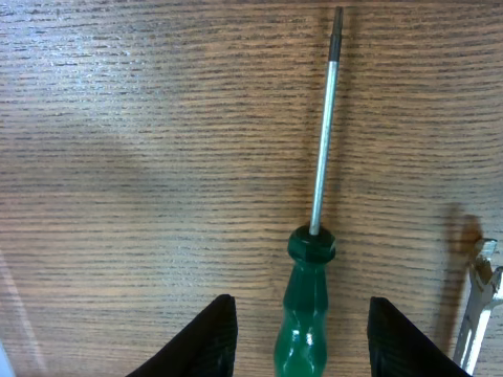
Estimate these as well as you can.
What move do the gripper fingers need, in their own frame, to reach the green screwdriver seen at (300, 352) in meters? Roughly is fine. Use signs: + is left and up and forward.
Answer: (0.00, -0.03, 0.01)
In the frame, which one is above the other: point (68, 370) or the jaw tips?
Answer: the jaw tips
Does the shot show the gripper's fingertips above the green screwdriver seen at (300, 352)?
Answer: yes
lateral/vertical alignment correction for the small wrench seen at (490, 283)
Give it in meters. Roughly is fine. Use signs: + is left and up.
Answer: (-0.06, 0.00)
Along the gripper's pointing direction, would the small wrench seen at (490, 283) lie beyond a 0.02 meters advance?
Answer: no
